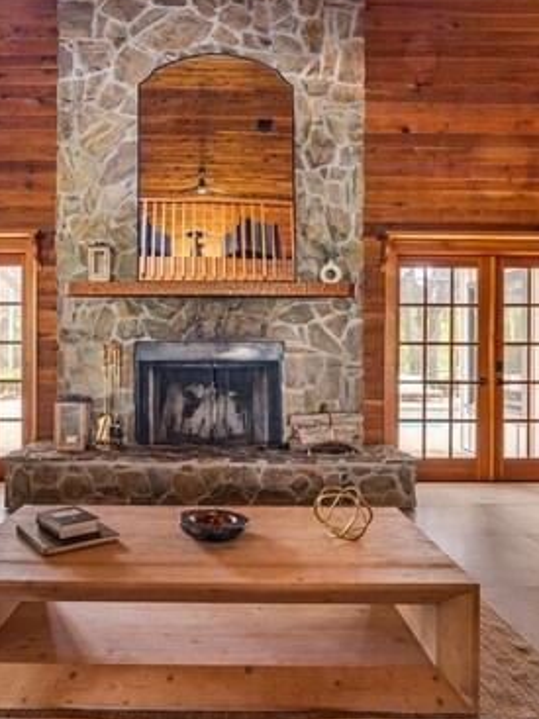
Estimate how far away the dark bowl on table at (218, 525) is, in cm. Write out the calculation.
Edges: (179, 522), (247, 524)
True size ≈ 24.3 cm
Size in pixels = √((247 − 179)² + (524 − 522)²) = 68 px
Focal length ≈ 610 px
Depth = focal length × true size / size in pixels = 610 × 24.3 / 68 = 218.0 cm
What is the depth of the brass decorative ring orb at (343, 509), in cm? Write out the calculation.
Edges: (313, 513), (373, 513)
True size ≈ 23.2 cm
Size in pixels = 373 − 313 = 60 px
Depth = focal length × true size / size in pixels = 610 × 23.2 / 60 = 235.9 cm
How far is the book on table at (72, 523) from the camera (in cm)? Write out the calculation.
Edges: (39, 527), (98, 517)
True size ≈ 21.0 cm
Size in pixels = √((98 − 39)² + (527 − 517)²) = 60 px
Depth = focal length × true size / size in pixels = 610 × 21.0 / 60 = 213.5 cm
